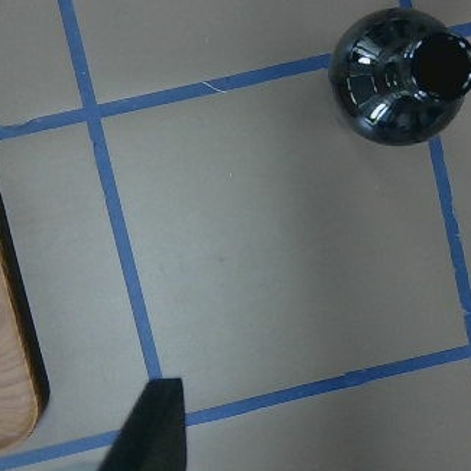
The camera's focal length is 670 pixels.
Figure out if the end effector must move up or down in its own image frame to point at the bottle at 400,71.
up
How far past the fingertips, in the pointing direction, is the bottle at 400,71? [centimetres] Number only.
11
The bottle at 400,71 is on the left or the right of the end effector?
right
